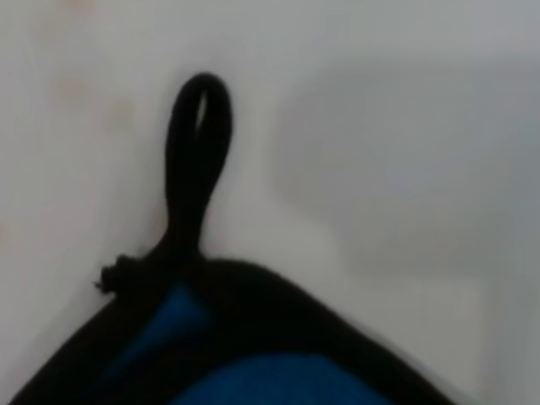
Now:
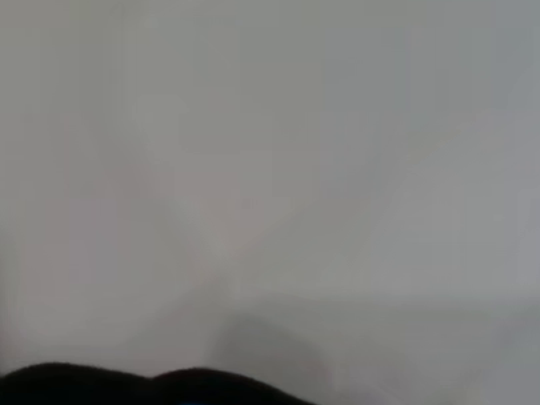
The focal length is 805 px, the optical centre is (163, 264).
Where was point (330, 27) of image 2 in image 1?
out of view
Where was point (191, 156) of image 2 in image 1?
out of view
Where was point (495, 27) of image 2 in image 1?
out of view
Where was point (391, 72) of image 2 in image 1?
out of view
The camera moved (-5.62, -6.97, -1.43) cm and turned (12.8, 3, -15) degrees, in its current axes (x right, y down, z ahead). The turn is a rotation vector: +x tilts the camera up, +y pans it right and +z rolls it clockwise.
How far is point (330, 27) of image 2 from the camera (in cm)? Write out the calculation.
Match in image 1: out of view, so can't triangulate
Depth by eye ≈ 24.4 cm
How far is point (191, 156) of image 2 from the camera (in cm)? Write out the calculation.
Match in image 1: out of view, so can't triangulate
Depth by eye ≈ 23.0 cm
